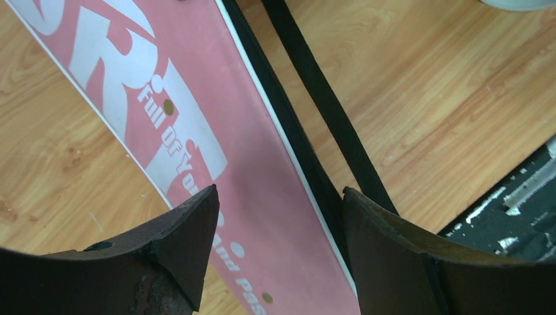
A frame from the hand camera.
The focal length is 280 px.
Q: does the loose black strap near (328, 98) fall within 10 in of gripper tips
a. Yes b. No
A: a
